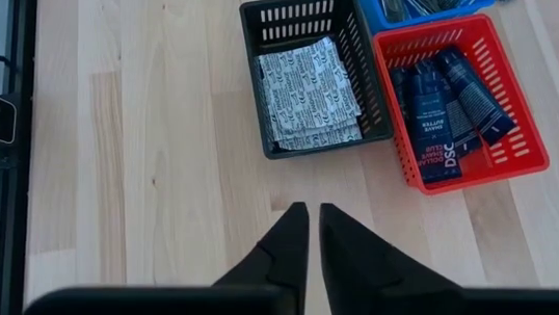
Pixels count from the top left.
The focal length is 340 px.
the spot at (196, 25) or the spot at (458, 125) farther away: the spot at (196, 25)
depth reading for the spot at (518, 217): 31.7 cm
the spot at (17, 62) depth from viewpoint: 36.4 cm
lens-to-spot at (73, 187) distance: 33.1 cm
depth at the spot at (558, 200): 32.1 cm
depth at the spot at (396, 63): 34.4 cm
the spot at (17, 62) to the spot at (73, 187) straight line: 15.7 cm
